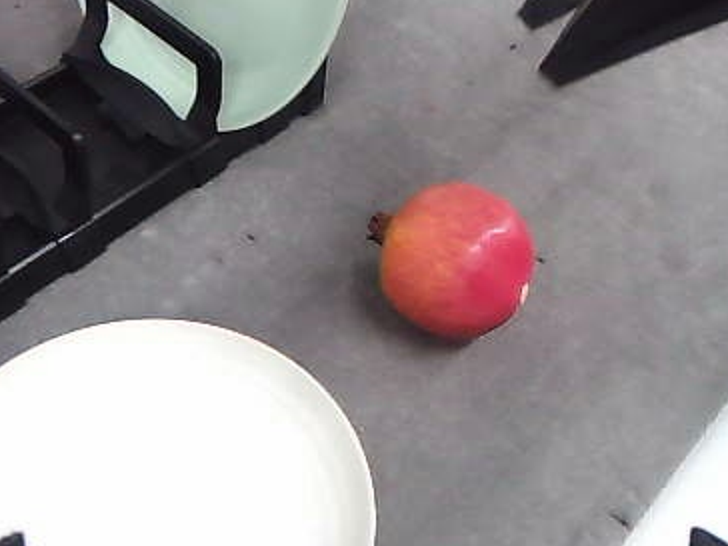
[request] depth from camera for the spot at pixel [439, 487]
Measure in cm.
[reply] 44.4 cm
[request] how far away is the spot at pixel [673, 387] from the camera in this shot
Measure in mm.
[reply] 495 mm
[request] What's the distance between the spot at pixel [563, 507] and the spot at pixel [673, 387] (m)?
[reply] 0.102 m
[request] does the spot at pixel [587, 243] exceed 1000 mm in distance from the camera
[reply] No
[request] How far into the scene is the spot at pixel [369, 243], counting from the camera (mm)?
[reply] 533 mm
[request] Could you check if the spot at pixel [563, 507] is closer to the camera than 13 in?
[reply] No
